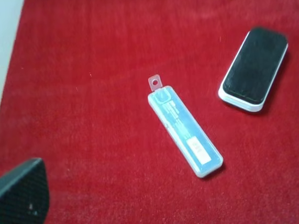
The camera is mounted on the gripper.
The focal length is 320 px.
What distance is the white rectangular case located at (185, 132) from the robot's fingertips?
10.4 inches
